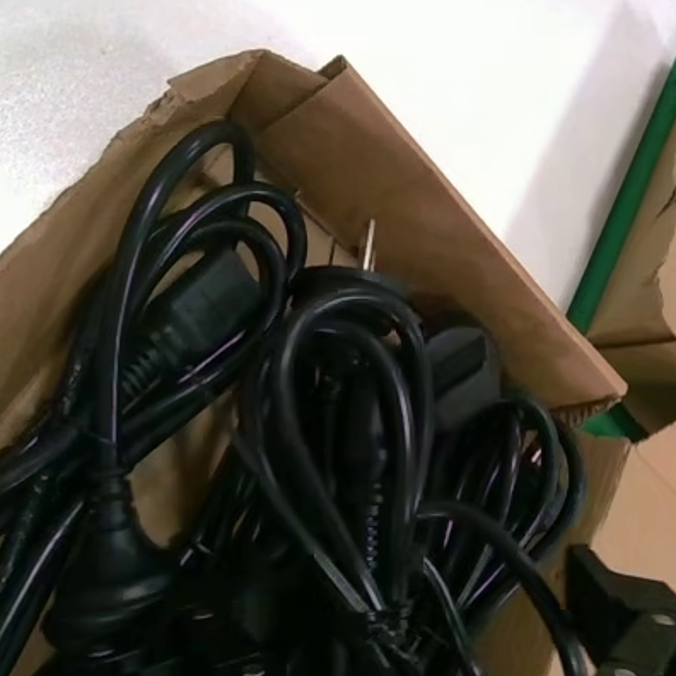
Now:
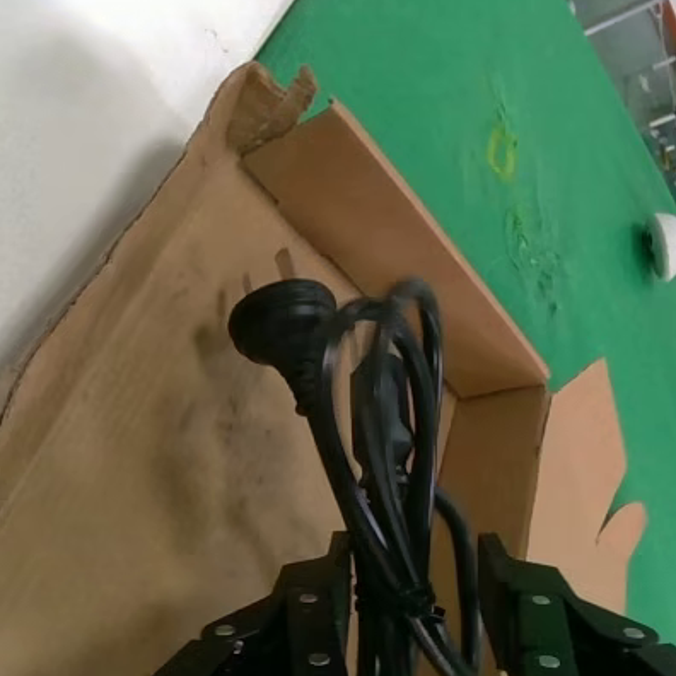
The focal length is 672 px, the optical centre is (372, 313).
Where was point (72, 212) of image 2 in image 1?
[633, 98]
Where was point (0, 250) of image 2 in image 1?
[613, 113]
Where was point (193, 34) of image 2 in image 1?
[671, 0]
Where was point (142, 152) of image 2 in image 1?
[655, 69]
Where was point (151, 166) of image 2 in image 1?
[658, 77]
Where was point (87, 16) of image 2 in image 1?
out of view
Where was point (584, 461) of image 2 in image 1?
out of view
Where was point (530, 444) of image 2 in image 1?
out of view
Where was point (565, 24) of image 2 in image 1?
out of view
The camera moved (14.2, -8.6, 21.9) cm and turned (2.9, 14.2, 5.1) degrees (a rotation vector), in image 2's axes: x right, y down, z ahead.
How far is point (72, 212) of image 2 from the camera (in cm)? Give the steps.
In image 1: (633, 98)
Lens distortion: small
With the camera's turn undone = (633, 98) rotated by (-2.9, -14.2, -5.1) degrees = (436, 133)
Shift in x = 436 - 72 = 364 px
Pixels from centre = 436 - 372 = 64 px
Depth = (focal length * move right - pixels from centre * move ahead) / shift = (672 * 14.2 - 64 * 21.9) / 364 = (9542.4 - 1401.6) / 364 = 8140.8 / 364 = 22.4 cm
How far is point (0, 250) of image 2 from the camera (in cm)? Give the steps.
In image 1: (613, 113)
Lens distortion: small
With the camera's turn undone = (613, 113) rotated by (-2.9, -14.2, -5.1) degrees = (420, 147)
Shift in x = 420 - 0 = 420 px
Pixels from centre = 420 - 372 = 48 px
Depth = (focal length * move right - pixels from centre * move ahead) / shift = (672 * 14.2 - 48 * 21.9) / 420 = (9542.4 - 1051.2) / 420 = 8491.2 / 420 = 20.2 cm
